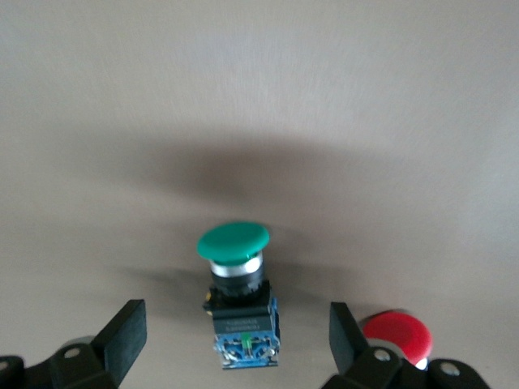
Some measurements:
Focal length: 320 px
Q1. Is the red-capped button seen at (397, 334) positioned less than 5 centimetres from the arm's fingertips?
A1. No

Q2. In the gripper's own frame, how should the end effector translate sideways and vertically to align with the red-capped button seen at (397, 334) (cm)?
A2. Right by 8.9 centimetres / down by 2.2 centimetres

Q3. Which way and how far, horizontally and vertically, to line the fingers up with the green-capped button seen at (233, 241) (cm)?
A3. Left by 0.3 centimetres / up by 3.6 centimetres

